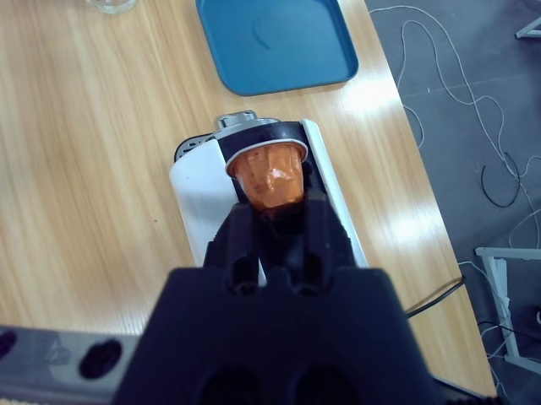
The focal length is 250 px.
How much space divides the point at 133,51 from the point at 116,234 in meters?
0.24

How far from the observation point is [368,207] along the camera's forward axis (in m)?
0.41

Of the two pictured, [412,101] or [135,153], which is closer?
[135,153]

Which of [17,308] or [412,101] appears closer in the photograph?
[17,308]

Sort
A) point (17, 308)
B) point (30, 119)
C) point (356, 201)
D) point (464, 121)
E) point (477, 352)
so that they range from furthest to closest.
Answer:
point (464, 121) > point (477, 352) > point (356, 201) > point (30, 119) > point (17, 308)

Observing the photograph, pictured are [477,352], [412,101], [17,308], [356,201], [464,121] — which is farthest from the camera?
[464,121]

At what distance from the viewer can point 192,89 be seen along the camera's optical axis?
33.8 centimetres

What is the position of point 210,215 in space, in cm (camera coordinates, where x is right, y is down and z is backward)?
(-3.5, 0.1, -13.0)

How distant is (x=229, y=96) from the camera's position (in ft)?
1.16

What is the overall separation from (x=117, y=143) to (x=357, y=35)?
42.5 cm

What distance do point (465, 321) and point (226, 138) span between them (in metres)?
0.54

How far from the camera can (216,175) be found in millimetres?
122

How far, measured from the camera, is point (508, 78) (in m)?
1.84

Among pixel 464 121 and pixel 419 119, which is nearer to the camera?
pixel 419 119

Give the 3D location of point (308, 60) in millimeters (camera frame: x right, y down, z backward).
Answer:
(49, -244, -398)

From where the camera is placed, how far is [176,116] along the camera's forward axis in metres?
0.33

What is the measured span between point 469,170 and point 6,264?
2.05 metres

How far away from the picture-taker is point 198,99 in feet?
1.11

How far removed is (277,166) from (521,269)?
90.51 inches

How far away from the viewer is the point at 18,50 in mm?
276

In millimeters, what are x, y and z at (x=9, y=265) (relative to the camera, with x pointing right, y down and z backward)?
(-283, 55, -256)

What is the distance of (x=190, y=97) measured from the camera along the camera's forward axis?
336 millimetres

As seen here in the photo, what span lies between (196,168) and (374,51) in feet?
1.53
